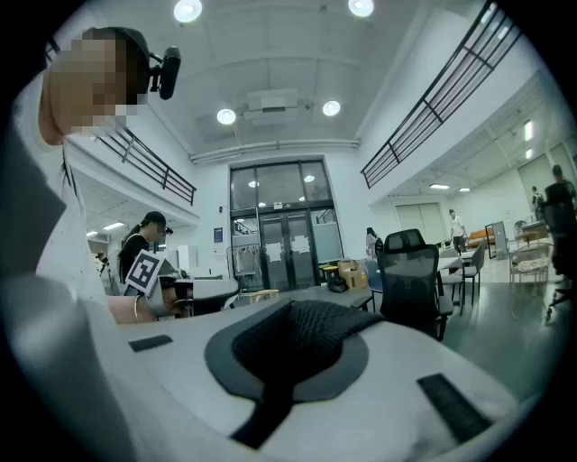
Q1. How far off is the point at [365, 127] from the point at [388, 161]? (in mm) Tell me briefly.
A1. Straight-line distance, the point at [388, 161] to the point at [365, 127]: 1671 mm.

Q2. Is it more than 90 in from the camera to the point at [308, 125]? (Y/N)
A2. Y

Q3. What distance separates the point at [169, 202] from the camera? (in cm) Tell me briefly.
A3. The estimated depth of the point at [169, 202] from the camera is 277.8 cm.

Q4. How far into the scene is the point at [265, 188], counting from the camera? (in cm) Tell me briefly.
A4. The estimated depth of the point at [265, 188] from the camera is 462.6 cm.

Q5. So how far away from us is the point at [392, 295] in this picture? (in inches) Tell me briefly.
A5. The camera is separated from the point at [392, 295] by 35.5 in.

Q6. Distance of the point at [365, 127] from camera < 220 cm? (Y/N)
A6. N

